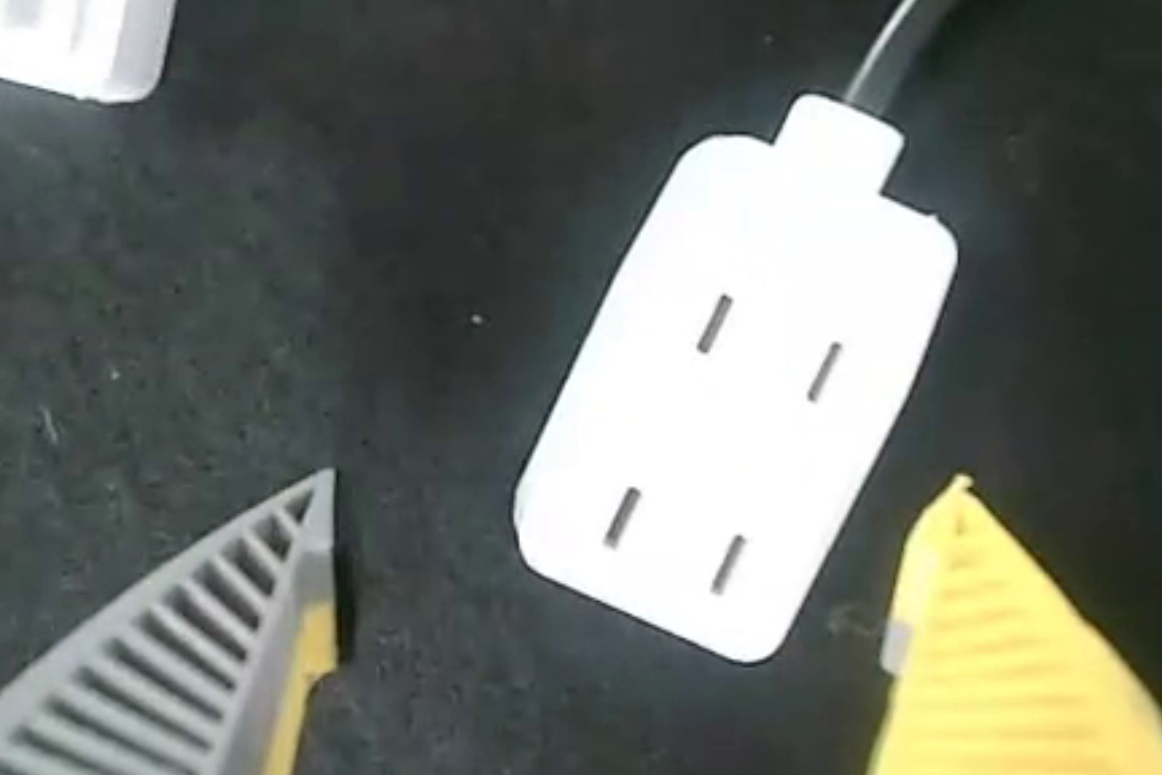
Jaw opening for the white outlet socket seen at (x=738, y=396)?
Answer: 3.1 centimetres
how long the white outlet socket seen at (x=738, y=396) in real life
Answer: 5.7 centimetres
